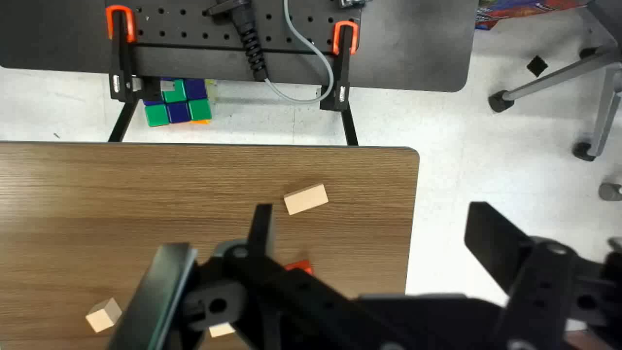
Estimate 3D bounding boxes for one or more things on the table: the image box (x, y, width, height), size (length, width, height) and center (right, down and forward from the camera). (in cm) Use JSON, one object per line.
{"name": "wooden block", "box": [86, 298, 36, 34], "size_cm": [4.3, 3.8, 1.8], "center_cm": [-31.2, 21.0, 53.9]}

